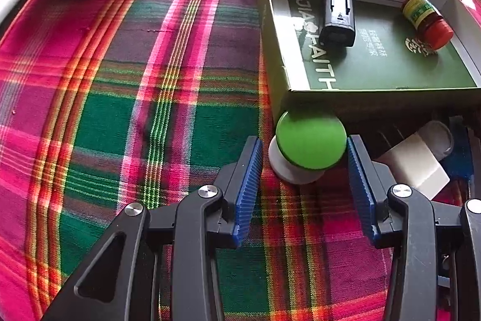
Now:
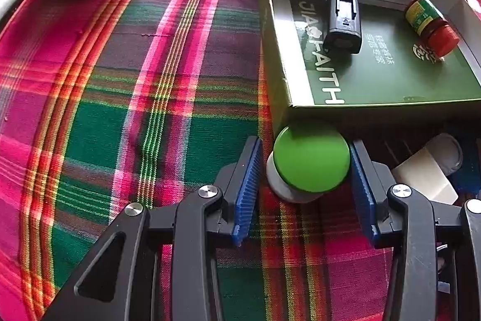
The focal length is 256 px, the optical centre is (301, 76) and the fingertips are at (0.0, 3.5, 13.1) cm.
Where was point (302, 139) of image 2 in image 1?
[301, 122]
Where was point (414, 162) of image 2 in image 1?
[406, 146]
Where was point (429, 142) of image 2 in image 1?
[421, 128]
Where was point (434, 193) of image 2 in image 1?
[425, 176]
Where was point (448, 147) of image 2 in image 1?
[440, 133]
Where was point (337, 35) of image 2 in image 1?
[332, 29]
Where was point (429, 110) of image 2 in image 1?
[420, 97]
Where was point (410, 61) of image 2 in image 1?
[402, 54]
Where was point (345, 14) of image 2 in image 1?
[340, 10]
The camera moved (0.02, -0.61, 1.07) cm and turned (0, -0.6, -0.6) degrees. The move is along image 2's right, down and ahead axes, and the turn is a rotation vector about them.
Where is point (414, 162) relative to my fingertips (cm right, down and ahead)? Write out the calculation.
In image 1: (406, 146)
Lens distortion: too large to triangulate
Estimated depth ≈ 12.6 cm
Right of the camera ≈ 6.2 cm
Down from the camera ≈ 4.7 cm
Offset = (right, down, depth) - fingertips = (6.2, 4.7, 12.6) - (0.0, 3.5, 13.1) = (6.2, 1.2, -0.5) cm
Between the fingers? no
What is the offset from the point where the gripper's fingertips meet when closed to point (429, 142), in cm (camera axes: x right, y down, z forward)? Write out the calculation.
In image 1: (421, 128)
Lens distortion: too large to triangulate
Estimated depth ≈ 14.2 cm
Right of the camera ≈ 8.0 cm
Down from the camera ≈ 4.1 cm
Offset = (right, down, depth) - fingertips = (8.0, 4.1, 14.2) - (0.0, 3.5, 13.1) = (8.0, 0.6, 1.1) cm
Between the fingers? no
